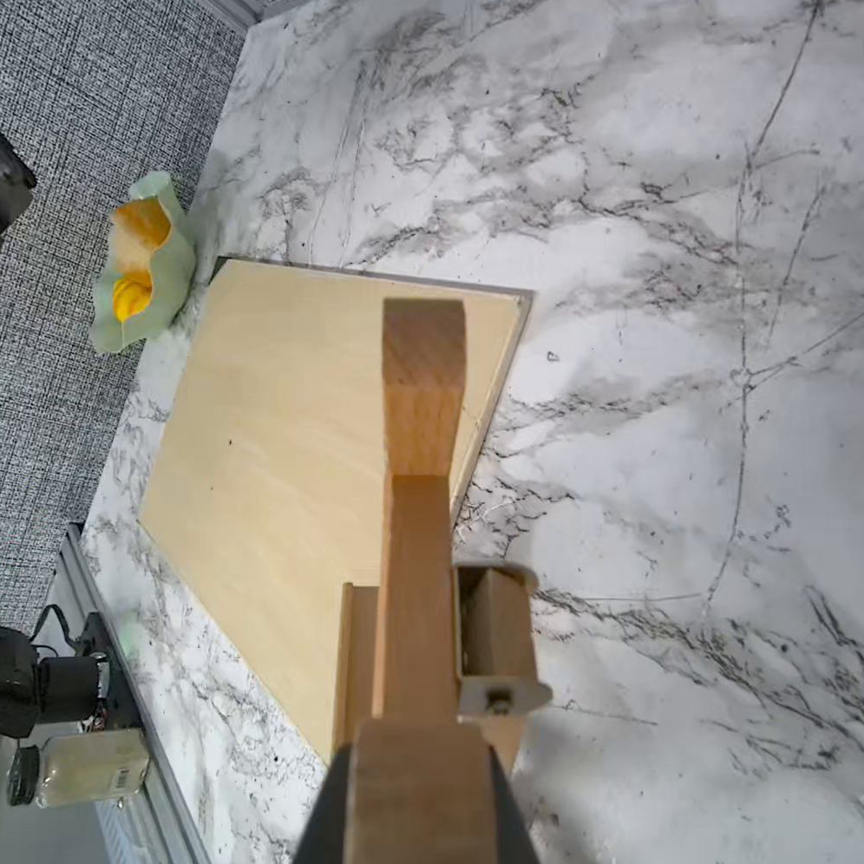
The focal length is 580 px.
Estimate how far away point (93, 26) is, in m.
0.680
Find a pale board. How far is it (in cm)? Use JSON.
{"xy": [265, 485], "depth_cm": 48.8}
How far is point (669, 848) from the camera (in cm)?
22.9
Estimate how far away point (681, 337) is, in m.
0.267
